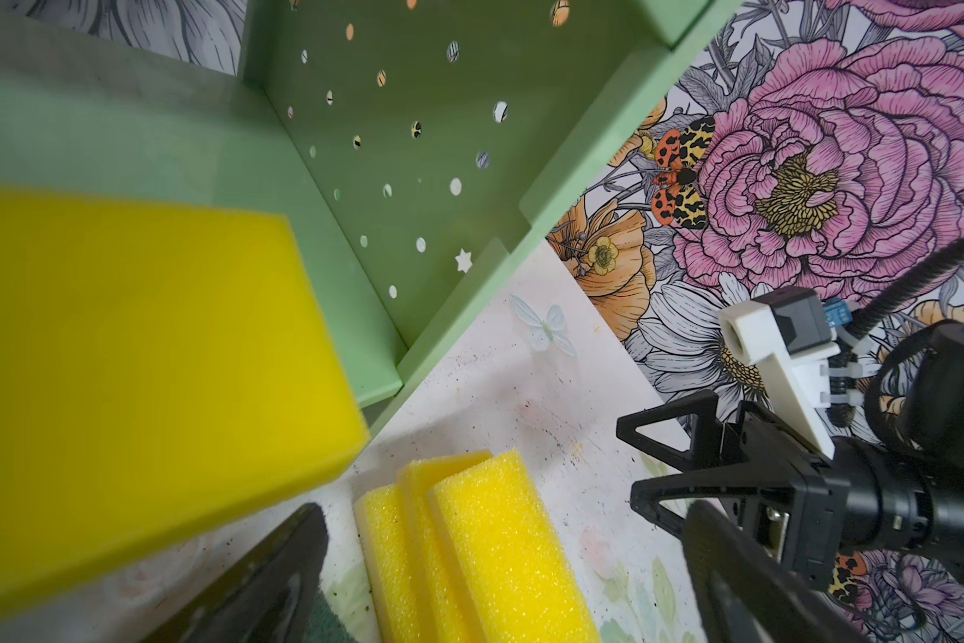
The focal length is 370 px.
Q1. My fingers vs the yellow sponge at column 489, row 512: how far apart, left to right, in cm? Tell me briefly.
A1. From here, 0.9 cm left.

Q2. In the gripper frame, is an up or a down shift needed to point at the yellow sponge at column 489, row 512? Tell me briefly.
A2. Move the gripper down.

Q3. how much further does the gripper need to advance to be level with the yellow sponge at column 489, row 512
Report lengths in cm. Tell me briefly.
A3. 8.5 cm or so.

